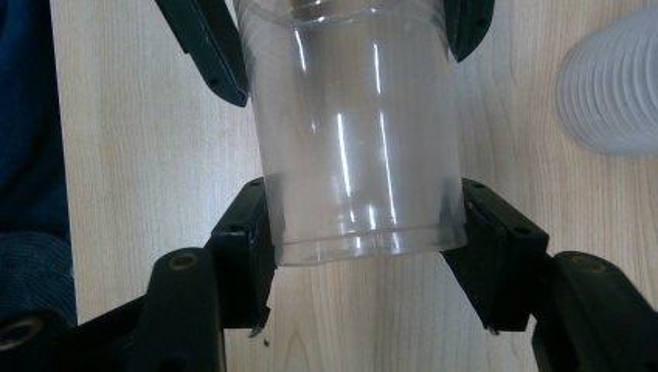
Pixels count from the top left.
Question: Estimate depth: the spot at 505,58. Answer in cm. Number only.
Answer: 18.5

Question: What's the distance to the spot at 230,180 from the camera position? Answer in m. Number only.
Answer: 0.187

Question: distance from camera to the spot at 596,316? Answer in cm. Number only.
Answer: 5.5

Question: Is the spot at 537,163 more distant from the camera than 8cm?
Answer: Yes.

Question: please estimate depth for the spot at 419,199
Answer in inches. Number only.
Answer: 3.3

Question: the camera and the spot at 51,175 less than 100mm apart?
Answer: No.

